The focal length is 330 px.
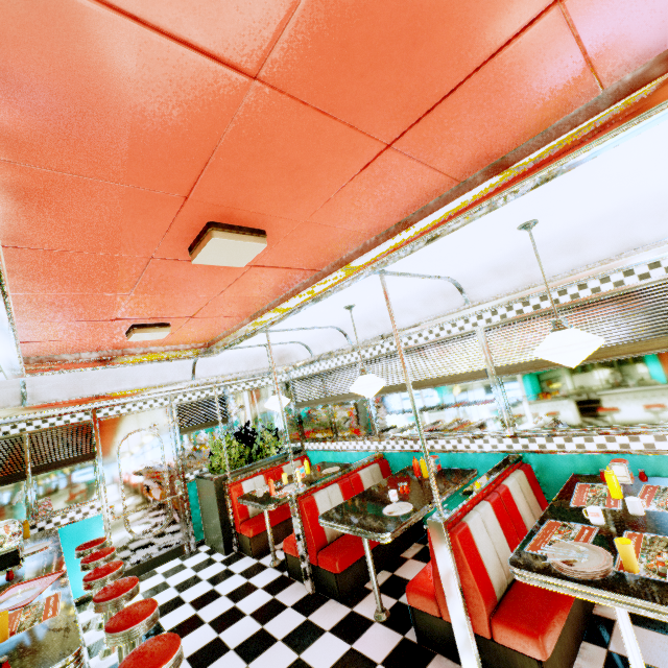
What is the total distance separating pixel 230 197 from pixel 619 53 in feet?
5.42

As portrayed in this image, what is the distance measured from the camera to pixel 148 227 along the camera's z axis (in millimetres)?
1688

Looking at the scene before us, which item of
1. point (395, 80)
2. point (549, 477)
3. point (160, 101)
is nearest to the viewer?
point (160, 101)

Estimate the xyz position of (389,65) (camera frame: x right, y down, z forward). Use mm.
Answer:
(184, -884, 1099)

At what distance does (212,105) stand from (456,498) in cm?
312

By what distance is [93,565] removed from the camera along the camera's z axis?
404 cm

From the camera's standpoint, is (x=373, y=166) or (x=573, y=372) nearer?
(x=373, y=166)

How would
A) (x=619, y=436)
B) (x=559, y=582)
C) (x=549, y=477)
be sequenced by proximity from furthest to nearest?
(x=549, y=477)
(x=619, y=436)
(x=559, y=582)

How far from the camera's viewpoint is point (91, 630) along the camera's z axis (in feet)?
13.2

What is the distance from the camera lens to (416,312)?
4.32 metres

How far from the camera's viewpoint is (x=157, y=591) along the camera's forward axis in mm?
4633

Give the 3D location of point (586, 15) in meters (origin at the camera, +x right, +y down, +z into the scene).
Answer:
(0.80, -1.01, 1.06)

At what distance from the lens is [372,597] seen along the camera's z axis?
3.51 m

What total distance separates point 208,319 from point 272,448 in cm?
357

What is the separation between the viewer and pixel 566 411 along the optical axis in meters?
3.31

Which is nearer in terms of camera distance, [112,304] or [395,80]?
[395,80]

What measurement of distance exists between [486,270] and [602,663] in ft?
10.4

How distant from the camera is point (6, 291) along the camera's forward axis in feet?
5.29

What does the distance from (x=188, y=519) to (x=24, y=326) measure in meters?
4.52

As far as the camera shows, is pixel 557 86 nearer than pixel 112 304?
Yes

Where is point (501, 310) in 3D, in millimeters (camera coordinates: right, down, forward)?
(1836, -257, 3660)

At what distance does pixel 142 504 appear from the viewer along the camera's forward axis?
548 centimetres

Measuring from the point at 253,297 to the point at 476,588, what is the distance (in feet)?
9.65
